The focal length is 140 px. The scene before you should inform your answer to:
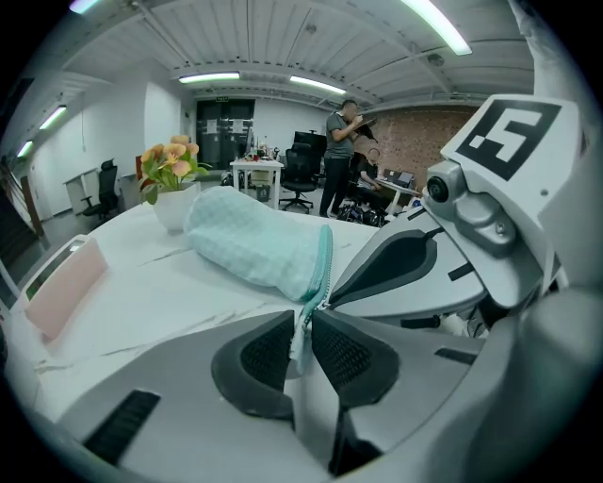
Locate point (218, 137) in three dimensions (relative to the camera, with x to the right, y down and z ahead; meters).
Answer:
(-2.427, -2.995, 3.210)

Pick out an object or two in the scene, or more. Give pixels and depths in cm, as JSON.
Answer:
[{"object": "person standing", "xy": [338, 141], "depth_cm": 149.9}]

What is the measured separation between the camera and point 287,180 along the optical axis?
2271 mm

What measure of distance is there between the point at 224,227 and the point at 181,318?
4.00 inches

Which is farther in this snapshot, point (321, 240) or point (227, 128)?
point (227, 128)

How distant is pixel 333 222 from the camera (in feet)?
0.947

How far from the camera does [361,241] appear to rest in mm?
238

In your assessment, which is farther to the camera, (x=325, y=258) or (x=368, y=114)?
(x=368, y=114)

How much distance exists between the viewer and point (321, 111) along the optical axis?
3396 millimetres

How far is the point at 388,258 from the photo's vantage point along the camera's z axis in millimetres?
108

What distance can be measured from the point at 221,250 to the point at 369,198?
2594mm

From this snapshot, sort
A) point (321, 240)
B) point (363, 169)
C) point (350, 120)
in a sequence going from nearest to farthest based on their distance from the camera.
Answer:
point (321, 240) < point (350, 120) < point (363, 169)

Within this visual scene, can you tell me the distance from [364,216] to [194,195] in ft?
6.468

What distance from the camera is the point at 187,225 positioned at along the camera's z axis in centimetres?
12.8

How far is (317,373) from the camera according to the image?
0.077m

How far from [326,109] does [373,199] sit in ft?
11.414

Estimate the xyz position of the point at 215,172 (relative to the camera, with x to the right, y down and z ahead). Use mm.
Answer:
(-2615, -2071, 3644)

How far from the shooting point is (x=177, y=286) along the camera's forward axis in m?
0.115
